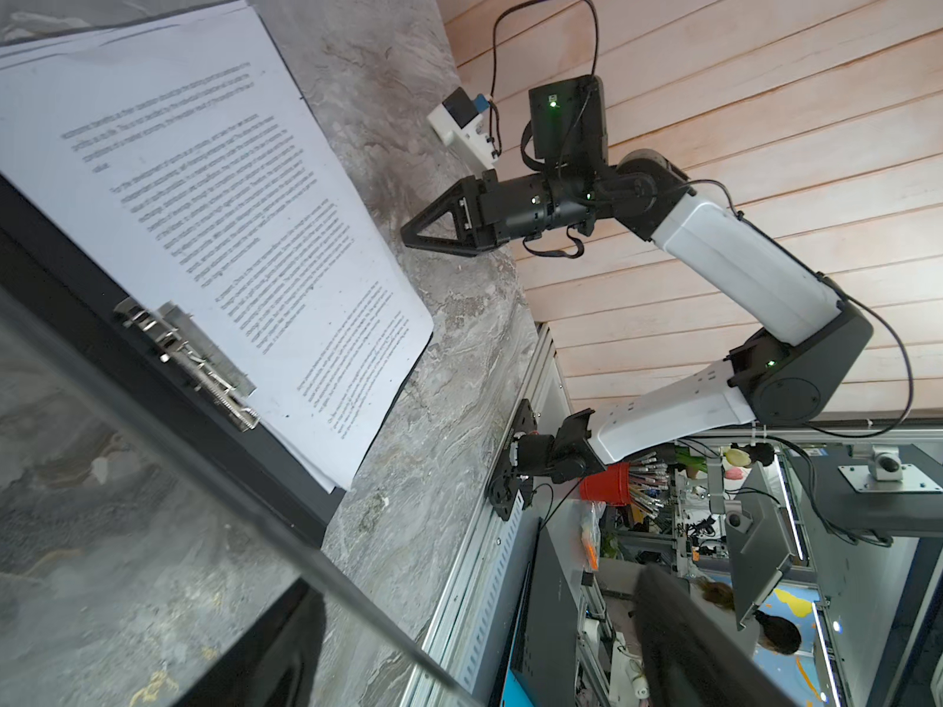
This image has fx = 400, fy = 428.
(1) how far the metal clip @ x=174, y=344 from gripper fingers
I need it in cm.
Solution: 24.3 cm in a straight line.
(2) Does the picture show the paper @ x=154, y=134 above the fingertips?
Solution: Yes.
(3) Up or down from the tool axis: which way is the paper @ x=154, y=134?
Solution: You'd move up.
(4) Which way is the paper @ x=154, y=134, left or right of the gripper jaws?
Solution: Left, no doubt.
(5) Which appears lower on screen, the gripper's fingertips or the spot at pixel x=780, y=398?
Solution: In the photo, the gripper's fingertips appear lower than the spot at pixel x=780, y=398.
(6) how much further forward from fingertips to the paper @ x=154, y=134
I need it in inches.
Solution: About 8.5 in.
